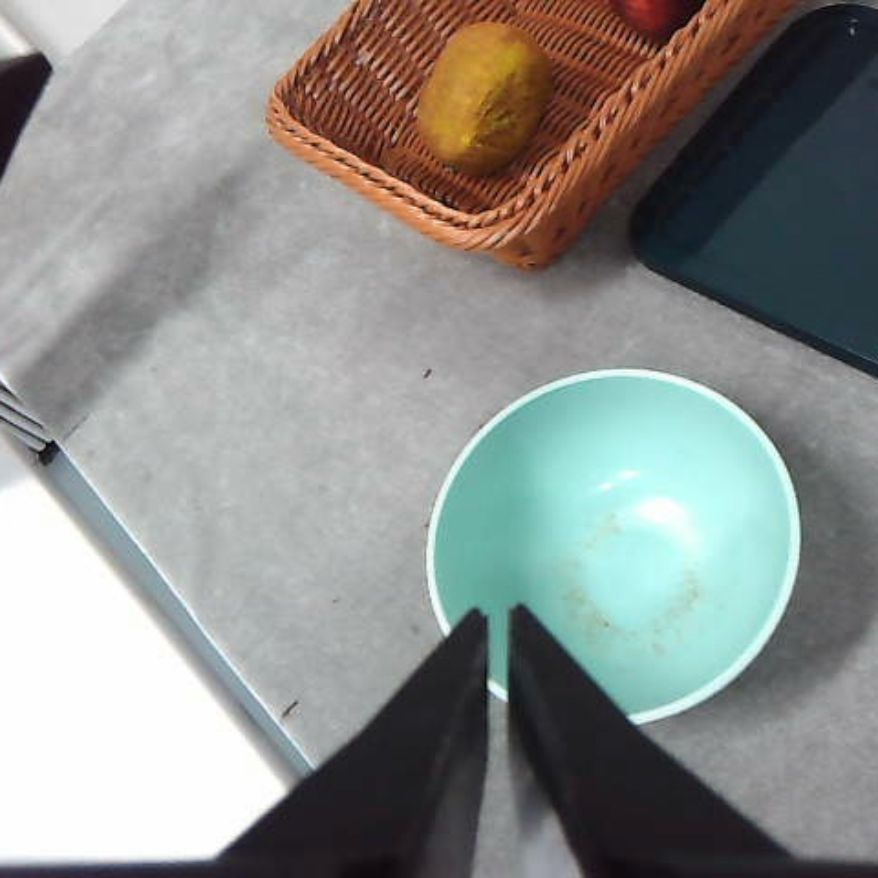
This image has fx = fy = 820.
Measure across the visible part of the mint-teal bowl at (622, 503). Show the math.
Actual size: about 11.1 cm
Opposite edges: (435, 507), (794, 575)
Apparent size = sqrt((794 - 435)^2 + (575 - 507)^2) = 365 px
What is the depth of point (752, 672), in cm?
28.1
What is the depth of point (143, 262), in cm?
49.9
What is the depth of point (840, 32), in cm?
38.6
